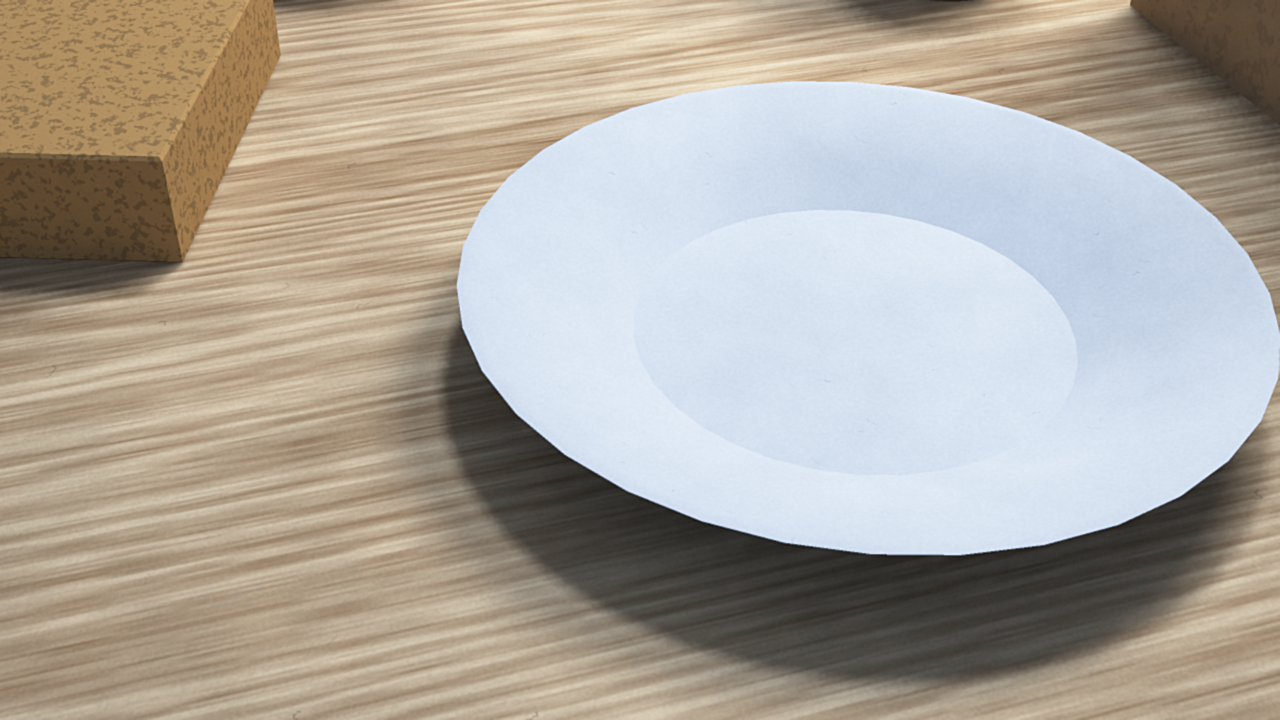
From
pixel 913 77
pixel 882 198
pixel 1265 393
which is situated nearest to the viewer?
pixel 1265 393

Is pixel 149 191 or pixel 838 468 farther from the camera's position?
pixel 149 191

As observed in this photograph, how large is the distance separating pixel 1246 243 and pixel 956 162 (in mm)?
71

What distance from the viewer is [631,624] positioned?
0.880 feet

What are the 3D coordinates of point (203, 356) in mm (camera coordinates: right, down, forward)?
(-93, -1, 327)

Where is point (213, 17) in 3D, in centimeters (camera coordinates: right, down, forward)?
(-10.9, -8.8, 39.3)

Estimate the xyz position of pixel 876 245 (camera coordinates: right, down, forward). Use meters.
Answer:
(0.055, -0.027, 0.357)

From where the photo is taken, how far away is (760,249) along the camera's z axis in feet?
1.16

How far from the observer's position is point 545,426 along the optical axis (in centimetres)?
28.1

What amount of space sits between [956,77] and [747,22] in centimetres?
6.6

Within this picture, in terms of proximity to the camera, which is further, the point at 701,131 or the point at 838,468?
the point at 701,131

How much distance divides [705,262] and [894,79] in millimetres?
113

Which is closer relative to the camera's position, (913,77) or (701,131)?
(701,131)

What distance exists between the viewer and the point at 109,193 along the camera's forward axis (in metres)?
0.34

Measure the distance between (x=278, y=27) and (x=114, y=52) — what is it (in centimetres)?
8.2

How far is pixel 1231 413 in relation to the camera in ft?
0.94

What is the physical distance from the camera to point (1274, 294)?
13.78 inches

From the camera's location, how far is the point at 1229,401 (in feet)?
0.95

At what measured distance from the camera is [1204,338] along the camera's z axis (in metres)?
0.31

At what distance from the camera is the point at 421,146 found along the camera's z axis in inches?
15.69

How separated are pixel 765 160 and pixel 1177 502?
13.2 cm

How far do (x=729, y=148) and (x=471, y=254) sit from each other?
81 millimetres

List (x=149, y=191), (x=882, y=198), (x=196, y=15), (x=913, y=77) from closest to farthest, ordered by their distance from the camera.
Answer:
(x=149, y=191)
(x=882, y=198)
(x=196, y=15)
(x=913, y=77)
